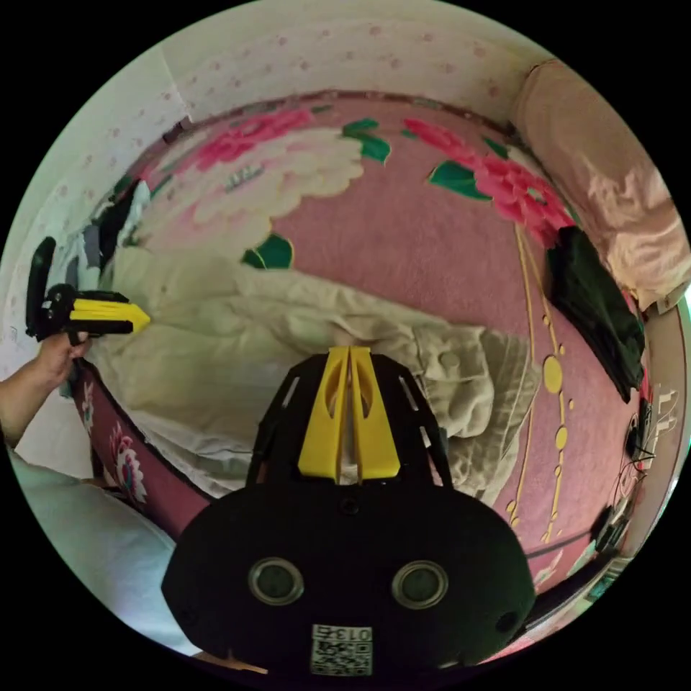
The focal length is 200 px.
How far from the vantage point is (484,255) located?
0.905ft

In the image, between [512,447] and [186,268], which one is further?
[186,268]

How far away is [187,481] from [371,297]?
379mm

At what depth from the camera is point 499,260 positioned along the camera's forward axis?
27.3 centimetres

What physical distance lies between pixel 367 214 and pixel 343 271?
5.18 inches

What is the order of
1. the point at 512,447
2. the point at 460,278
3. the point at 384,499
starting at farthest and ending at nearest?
the point at 460,278, the point at 512,447, the point at 384,499

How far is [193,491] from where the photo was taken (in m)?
0.206

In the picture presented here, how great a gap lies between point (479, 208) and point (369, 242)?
278 mm

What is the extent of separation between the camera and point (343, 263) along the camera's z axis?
0.904 ft

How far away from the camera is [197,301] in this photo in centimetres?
25.3

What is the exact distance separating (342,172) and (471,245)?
30.5 cm

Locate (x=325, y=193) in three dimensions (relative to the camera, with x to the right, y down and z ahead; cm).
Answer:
(-4.0, -30.0, 31.6)

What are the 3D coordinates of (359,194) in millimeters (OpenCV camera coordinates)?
(24, -294, 313)

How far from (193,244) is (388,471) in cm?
46.0

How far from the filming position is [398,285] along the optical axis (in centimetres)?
26.5

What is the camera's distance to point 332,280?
0.268 meters

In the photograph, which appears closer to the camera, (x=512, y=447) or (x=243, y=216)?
(x=512, y=447)

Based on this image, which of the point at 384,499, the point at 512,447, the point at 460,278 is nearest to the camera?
the point at 384,499

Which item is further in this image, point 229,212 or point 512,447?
point 229,212

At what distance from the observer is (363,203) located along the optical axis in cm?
30.6

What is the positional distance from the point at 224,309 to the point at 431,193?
1.416ft

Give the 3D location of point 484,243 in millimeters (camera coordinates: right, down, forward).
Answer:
(247, -193, 282)

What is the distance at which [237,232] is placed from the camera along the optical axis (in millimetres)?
296
